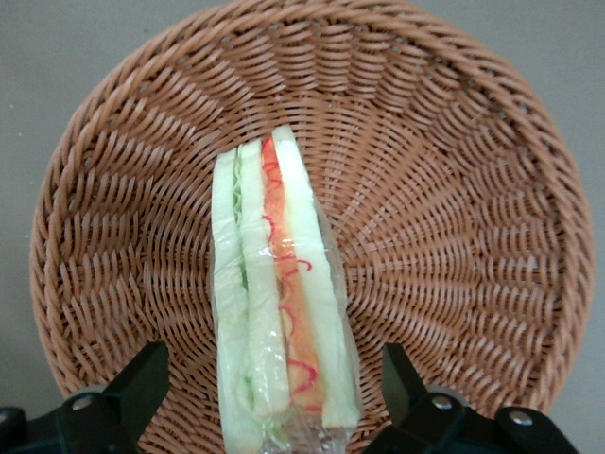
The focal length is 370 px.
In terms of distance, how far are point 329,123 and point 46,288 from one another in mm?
178

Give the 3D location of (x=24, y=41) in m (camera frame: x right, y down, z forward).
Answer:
(-0.172, -0.117, 0.224)

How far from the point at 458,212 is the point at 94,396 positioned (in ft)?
0.67

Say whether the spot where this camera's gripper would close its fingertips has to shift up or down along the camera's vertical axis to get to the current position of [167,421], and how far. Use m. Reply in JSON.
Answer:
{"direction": "down", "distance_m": 0.062}

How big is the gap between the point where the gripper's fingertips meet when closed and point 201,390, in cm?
10.8

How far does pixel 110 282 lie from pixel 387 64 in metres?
0.20

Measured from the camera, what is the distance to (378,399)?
24.4 centimetres

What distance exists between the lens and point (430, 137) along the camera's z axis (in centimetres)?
22.1

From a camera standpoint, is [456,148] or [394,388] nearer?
[394,388]

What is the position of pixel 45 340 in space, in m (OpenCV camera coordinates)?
(-0.137, 0.057, 0.193)

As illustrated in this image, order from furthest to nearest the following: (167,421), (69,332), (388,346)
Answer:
(167,421) → (69,332) → (388,346)

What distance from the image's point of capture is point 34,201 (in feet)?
0.78

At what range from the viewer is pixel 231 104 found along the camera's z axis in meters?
0.21

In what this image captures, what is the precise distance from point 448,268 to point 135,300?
19.8 centimetres

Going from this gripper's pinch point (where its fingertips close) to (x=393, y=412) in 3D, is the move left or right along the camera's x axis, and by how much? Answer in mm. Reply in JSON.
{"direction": "right", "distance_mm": 43}

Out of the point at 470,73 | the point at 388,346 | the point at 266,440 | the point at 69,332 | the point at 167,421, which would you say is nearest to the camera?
the point at 266,440

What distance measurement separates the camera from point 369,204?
0.23 metres

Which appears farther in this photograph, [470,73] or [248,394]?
[470,73]

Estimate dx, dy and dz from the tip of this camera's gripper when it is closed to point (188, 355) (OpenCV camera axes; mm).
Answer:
(-63, 27, 73)

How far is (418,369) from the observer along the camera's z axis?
0.24 metres

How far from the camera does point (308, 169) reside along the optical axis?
0.730 feet

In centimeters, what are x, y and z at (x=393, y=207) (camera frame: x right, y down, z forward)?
(5.4, -1.5, 22.5)

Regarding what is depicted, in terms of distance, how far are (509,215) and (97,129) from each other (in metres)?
0.23

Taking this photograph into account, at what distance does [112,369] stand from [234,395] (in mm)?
124

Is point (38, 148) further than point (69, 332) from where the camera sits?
Yes

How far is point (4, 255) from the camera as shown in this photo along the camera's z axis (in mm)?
241

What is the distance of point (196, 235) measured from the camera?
9.08 inches
